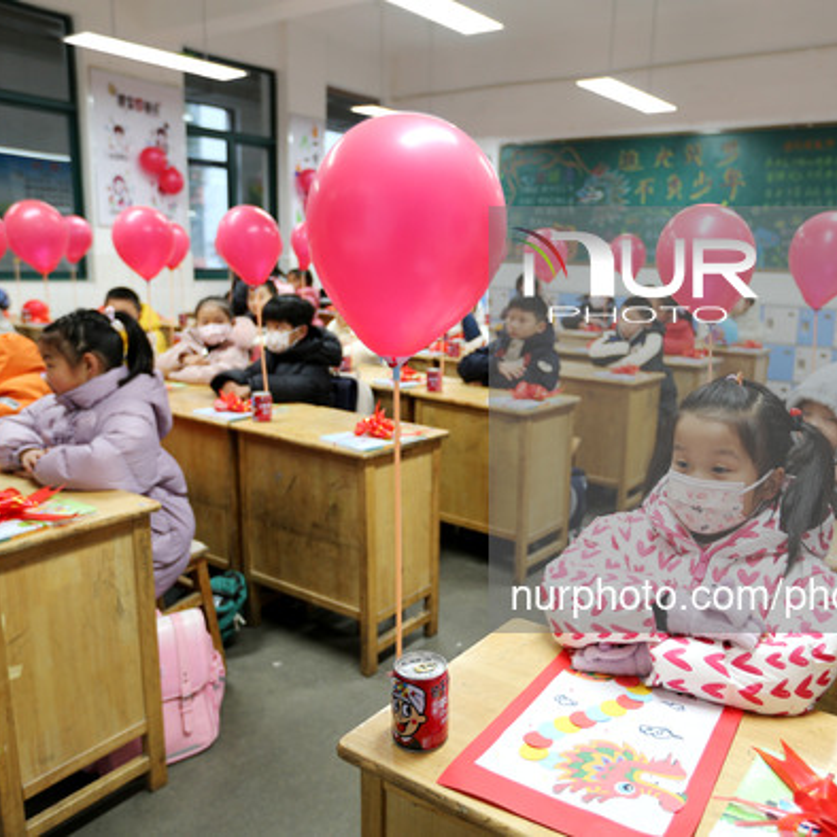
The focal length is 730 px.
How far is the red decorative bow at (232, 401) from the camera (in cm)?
302.3
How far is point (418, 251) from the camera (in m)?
1.026
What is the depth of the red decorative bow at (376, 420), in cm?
265.2
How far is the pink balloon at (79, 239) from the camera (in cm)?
559.0
